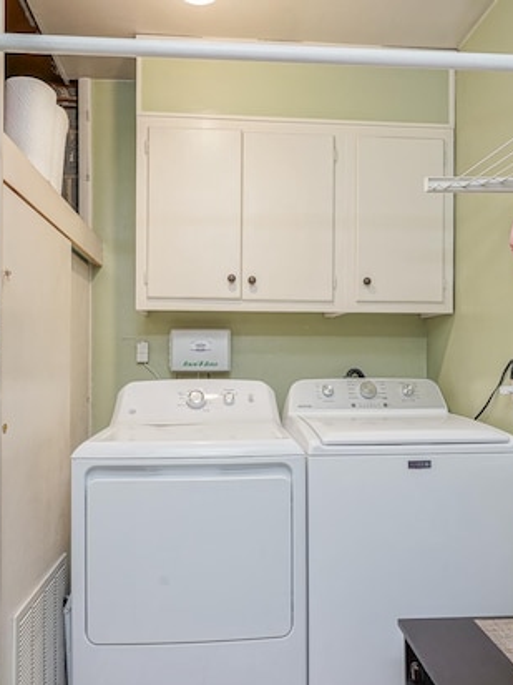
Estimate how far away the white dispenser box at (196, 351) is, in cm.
241.2
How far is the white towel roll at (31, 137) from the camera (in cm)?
157.8
